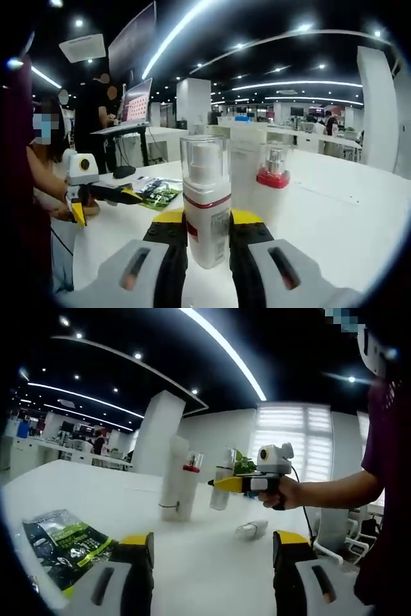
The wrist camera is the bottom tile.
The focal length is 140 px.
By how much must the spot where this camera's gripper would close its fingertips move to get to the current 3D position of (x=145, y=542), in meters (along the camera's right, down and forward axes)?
(-0.046, 0.003, -0.043)

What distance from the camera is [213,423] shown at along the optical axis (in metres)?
3.368

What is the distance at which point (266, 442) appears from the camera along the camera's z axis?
8.311 ft

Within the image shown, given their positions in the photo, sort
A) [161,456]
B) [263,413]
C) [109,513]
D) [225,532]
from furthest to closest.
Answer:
1. [161,456]
2. [263,413]
3. [225,532]
4. [109,513]

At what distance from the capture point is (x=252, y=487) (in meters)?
0.236

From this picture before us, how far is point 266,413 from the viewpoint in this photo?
8.523 feet

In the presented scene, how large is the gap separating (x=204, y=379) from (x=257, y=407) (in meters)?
1.333

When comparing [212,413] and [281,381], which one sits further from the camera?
[212,413]

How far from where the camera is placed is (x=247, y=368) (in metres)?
1.567

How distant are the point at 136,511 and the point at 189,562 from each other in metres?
0.191

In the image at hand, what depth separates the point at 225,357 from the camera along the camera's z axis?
171.5 centimetres

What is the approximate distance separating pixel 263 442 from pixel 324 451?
129.3cm

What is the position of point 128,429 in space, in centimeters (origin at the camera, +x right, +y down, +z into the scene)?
(-365.1, -180.5, 503.9)

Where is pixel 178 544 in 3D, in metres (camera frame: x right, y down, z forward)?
(-0.051, 0.115, 0.183)

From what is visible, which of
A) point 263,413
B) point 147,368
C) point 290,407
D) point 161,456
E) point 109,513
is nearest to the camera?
point 109,513

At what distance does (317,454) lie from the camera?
6.279ft

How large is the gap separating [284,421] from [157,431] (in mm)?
2736

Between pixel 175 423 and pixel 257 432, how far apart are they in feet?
6.280

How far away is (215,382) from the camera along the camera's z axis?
2.475 m

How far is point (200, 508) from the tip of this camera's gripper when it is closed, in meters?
0.334

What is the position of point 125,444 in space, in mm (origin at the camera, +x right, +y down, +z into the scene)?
(-3699, -1122, 4968)

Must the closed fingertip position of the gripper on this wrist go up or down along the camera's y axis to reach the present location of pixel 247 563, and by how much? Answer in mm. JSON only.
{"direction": "down", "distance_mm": 87}

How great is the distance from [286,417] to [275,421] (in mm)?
266

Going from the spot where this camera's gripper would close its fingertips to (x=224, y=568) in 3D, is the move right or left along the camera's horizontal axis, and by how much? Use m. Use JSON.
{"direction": "right", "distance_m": 0.020}

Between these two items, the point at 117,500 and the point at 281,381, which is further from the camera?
the point at 281,381

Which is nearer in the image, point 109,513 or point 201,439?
point 109,513

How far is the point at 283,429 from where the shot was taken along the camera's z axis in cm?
235.8
